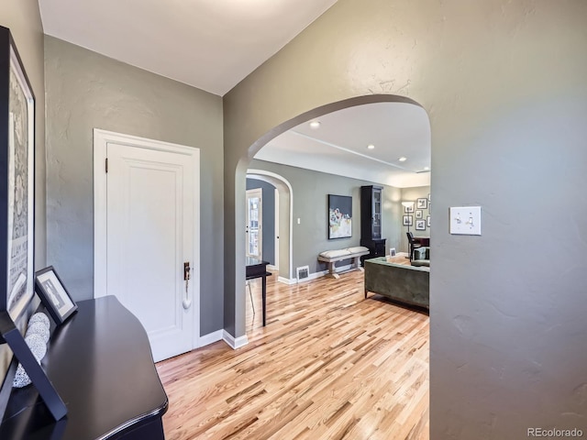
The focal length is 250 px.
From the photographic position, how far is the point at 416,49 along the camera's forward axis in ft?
3.94

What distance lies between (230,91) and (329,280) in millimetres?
4164

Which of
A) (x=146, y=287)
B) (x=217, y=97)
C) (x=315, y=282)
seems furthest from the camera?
(x=315, y=282)

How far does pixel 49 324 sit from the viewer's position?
1.19 m

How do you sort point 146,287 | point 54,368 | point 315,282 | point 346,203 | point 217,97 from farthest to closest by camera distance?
1. point 346,203
2. point 315,282
3. point 217,97
4. point 146,287
5. point 54,368

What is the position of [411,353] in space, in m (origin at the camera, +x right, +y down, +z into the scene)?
(1.18, 1.34, 2.49)

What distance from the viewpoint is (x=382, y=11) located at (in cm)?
135

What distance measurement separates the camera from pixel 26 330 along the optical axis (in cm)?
106

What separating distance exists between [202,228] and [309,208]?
334 cm

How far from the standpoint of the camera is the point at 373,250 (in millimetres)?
6688

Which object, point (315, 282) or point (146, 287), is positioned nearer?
point (146, 287)

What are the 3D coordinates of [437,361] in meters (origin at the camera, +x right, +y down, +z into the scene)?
(0.66, 0.65, 1.14)

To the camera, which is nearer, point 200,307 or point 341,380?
point 341,380

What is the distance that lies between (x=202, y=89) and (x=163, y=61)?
1.54 ft

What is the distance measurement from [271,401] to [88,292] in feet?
5.46

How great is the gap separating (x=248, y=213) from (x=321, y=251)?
2.67m

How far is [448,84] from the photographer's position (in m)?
1.11

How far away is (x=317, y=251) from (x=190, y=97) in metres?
4.15

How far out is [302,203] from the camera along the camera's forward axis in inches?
215

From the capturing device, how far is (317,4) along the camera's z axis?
1.61 metres

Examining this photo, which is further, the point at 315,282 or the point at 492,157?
the point at 315,282

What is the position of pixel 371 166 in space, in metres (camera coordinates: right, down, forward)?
(2.04, -1.39, 6.44)

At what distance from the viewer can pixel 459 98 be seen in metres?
1.08
